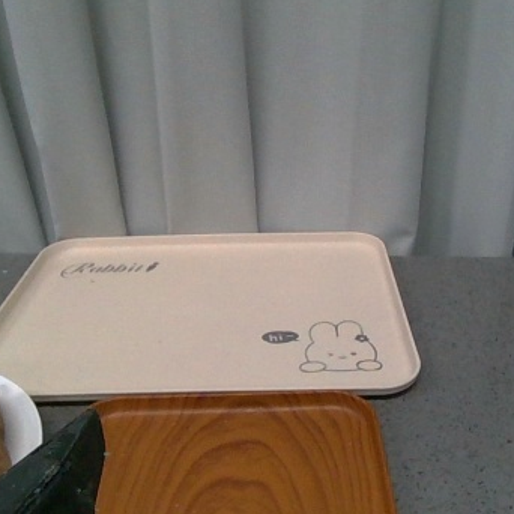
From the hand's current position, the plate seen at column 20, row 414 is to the left.
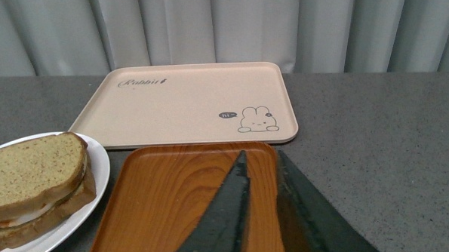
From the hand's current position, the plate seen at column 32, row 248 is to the left.
